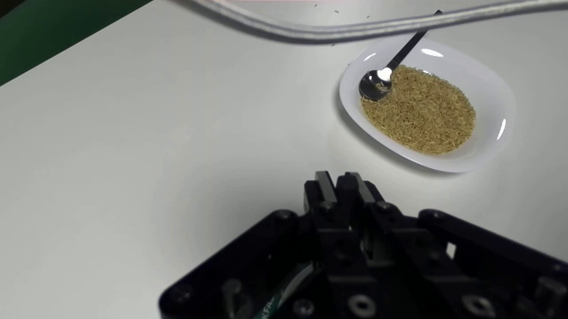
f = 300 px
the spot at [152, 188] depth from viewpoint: 35 centimetres
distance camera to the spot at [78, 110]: 39 centimetres
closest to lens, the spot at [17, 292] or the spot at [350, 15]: the spot at [17, 292]
